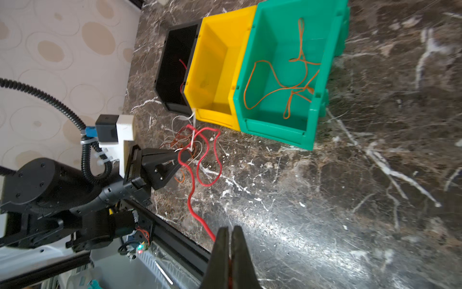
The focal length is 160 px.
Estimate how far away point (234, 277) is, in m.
0.063
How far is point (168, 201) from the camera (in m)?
0.429
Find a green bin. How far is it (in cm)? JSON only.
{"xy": [273, 45], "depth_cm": 29.0}
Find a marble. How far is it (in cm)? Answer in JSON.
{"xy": [347, 213], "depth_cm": 21.9}
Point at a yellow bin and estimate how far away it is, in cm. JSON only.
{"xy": [225, 29], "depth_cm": 31.0}
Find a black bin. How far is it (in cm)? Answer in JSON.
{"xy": [182, 35], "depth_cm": 37.9}
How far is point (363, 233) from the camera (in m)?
0.207
